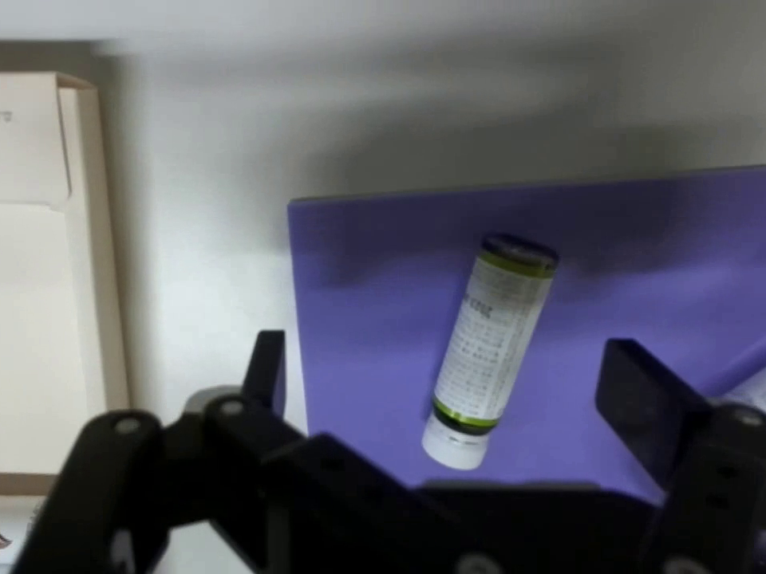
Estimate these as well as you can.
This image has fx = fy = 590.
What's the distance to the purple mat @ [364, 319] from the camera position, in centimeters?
Depth: 20.6 cm.
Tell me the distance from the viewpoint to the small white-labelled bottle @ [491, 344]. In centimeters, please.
It's about 19.1 cm away.
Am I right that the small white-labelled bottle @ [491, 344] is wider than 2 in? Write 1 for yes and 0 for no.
0
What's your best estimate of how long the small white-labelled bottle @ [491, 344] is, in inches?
Maybe 3.3 in.
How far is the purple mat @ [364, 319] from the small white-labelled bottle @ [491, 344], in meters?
About 0.044 m.
